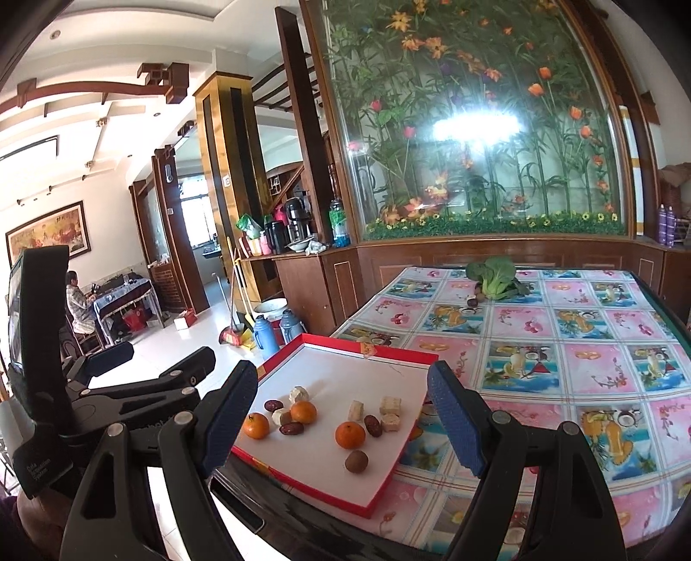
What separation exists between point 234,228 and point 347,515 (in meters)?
2.15

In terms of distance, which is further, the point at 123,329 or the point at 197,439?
the point at 123,329

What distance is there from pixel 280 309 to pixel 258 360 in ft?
1.42

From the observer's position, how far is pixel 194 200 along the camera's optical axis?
4.34 meters

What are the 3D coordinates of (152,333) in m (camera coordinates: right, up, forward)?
(-2.491, -0.547, 2.812)

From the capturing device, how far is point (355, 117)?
138.1 cm

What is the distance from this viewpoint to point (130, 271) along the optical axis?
11.564 ft

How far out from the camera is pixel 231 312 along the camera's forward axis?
2235 mm

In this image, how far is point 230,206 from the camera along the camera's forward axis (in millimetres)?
1964

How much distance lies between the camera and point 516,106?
0.91 m

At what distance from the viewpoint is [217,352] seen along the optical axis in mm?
2110

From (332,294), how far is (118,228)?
4.22 meters

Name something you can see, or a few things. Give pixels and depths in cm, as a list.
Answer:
- table (562, 345): 32.3 cm
- red-rimmed white tray (415, 356): 38.3 cm
- green leafy vegetable (495, 276): 52.2 cm
- brown round fruit (356, 461): 22.7 cm

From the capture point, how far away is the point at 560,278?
0.52m

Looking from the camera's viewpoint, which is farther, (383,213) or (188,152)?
(188,152)

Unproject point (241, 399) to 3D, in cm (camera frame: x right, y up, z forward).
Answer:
(-3.9, -4.2, 9.2)

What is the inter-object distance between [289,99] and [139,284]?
3378mm

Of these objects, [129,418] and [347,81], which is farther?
[347,81]
